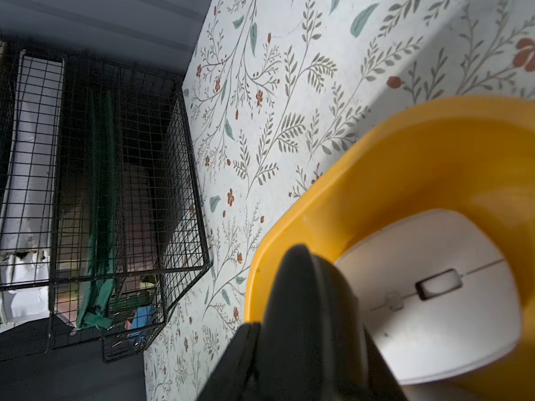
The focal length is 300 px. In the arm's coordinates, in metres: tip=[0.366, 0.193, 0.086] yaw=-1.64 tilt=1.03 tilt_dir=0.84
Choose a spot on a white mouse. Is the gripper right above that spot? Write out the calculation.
White mouse: pixel (426, 272)
Where the gripper would land: (399, 305)
Error right in the image: about 0.010 m
Error up in the image: about 0.014 m
Image right, in the arm's axes = (cos(yaw), sin(yaw)) = (cos(-1.64), sin(-1.64)) = (-0.069, -0.998)
Image up, in the arm's axes = (-sin(yaw), cos(yaw)) = (0.998, -0.069)
Move = error right * image right + error up * image up = 0.010 * (-0.069, -0.998) + 0.014 * (0.998, -0.069) = (0.013, -0.011) m
Target = tip + move = (0.366, 0.193) + (0.013, -0.011) = (0.379, 0.182) m
Length of the move = sqrt(0.013^2 + (-0.011)^2) = 0.017 m
Lined up (within 0.02 m)? 0.017 < 0.02, so yes
